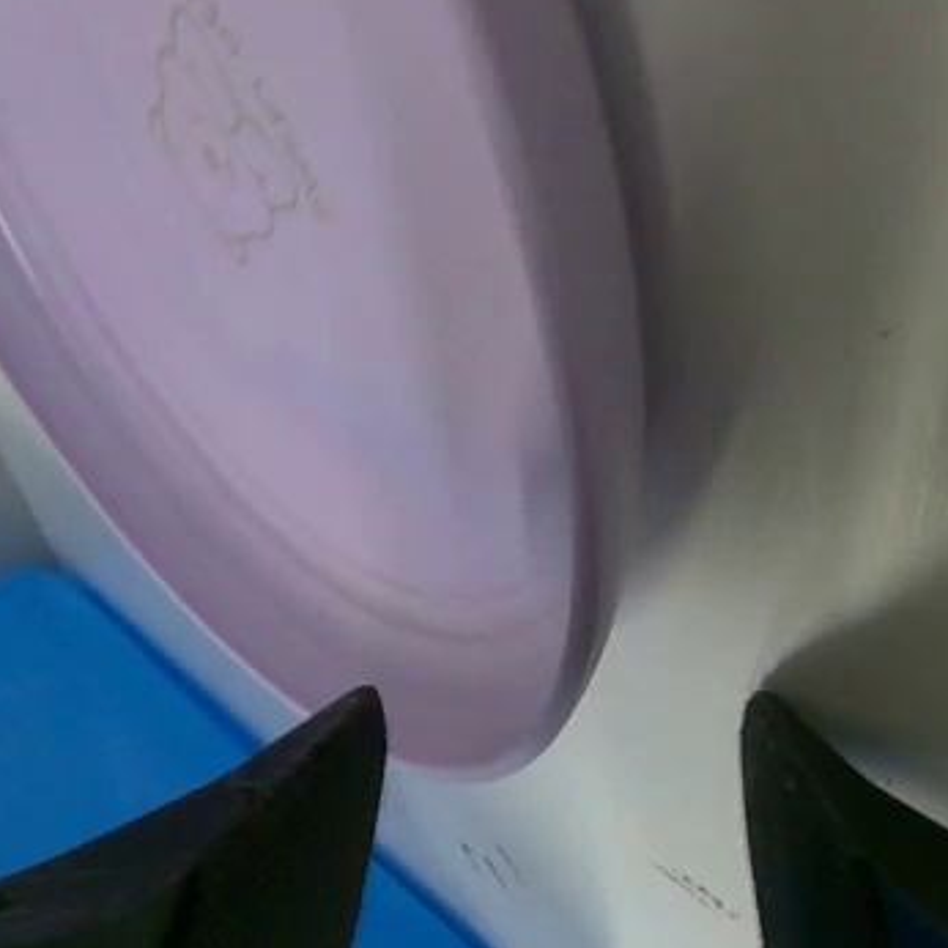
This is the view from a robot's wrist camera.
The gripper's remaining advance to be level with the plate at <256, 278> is 6.9 centimeters.
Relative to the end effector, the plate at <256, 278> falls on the left.
